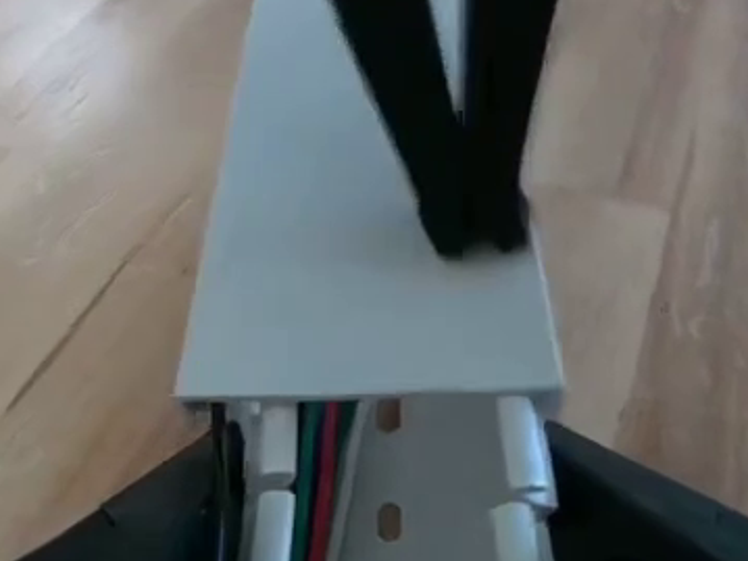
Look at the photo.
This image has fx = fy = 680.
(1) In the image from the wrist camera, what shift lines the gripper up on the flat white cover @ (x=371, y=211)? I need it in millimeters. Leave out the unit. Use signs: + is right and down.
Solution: -4, -39
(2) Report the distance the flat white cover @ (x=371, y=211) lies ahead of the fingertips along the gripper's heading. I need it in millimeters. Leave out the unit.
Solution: 9
